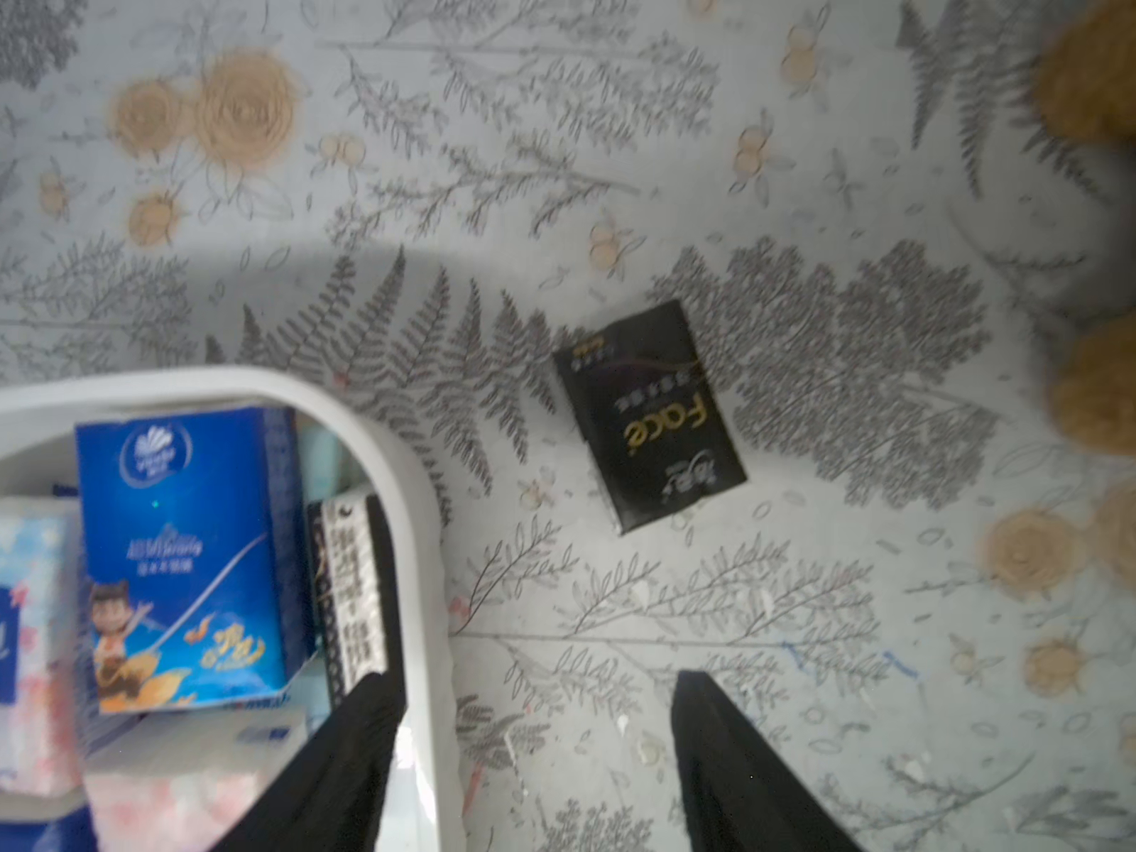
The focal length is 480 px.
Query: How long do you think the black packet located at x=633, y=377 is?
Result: The maximum extent of the black packet located at x=633, y=377 is roughly 6.1 centimetres.
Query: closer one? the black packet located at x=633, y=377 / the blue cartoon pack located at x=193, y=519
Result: Between the black packet located at x=633, y=377 and the blue cartoon pack located at x=193, y=519, the lens is nearest to the blue cartoon pack.
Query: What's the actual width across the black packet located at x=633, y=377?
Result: Measured across, the black packet located at x=633, y=377 comes to 4.3 centimetres.
